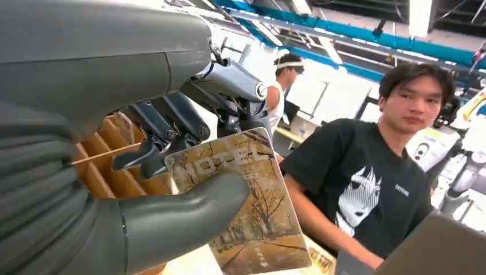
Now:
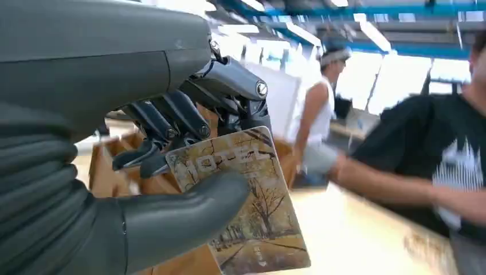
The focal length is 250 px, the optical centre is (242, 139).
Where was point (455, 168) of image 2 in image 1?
[358, 189]
